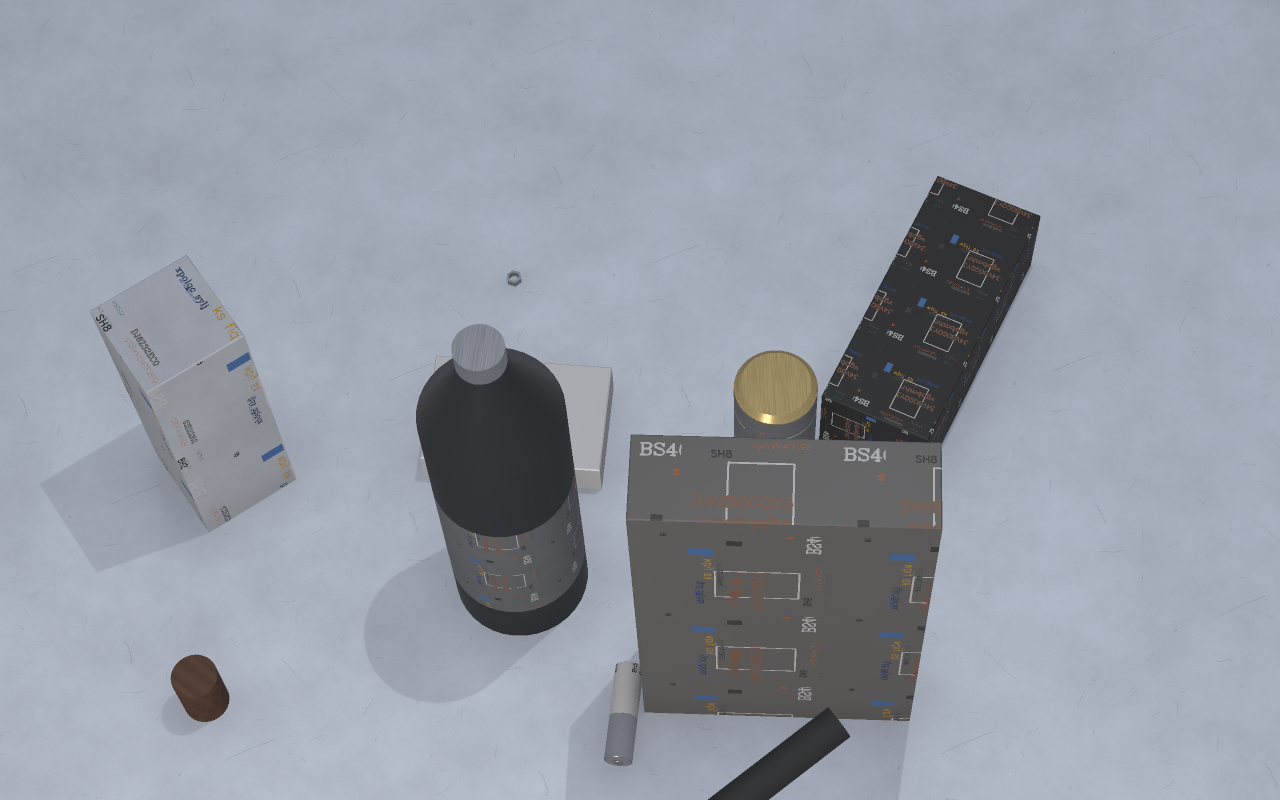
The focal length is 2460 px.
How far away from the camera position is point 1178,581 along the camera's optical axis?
1.621m

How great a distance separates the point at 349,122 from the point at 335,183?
5.4 cm

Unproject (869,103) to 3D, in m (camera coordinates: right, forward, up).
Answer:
(0.169, 1.807, 0.218)

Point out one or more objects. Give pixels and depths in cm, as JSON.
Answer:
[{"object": "battery", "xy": [623, 714], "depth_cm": 157.2}]

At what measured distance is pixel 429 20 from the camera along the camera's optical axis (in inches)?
73.12

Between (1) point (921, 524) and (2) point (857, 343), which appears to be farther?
(2) point (857, 343)

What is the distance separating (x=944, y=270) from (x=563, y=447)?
1.153 ft

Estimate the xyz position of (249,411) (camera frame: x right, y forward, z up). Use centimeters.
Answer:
(-25.0, 157.4, -0.7)

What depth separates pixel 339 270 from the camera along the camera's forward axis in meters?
1.757

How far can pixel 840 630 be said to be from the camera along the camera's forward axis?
145.4 centimetres

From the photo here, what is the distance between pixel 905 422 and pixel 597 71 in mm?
398

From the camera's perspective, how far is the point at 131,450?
1.695 m

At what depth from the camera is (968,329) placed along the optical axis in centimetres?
163.8

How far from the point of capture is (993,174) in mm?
1774

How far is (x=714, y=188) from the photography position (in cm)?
177.8

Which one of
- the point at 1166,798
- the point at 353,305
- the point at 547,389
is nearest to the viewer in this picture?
the point at 547,389

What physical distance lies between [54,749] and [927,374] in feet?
2.034

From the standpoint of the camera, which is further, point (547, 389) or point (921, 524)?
point (547, 389)
